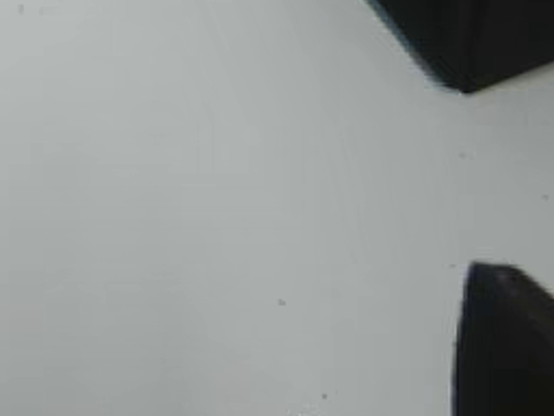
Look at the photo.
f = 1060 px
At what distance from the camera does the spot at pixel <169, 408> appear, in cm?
about 34.5 cm
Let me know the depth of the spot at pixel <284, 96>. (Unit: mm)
about 420 mm
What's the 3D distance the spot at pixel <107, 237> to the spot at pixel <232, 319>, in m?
about 0.054 m
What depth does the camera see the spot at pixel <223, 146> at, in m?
about 0.404 m
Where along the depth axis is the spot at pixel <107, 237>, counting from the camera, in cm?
about 37.8 cm
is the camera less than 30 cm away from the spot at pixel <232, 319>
no
